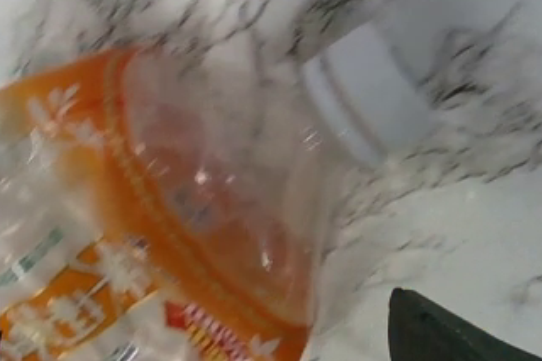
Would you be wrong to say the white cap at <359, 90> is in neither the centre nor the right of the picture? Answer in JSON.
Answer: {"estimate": "yes"}
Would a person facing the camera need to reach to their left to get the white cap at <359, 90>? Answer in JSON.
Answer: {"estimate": "yes"}
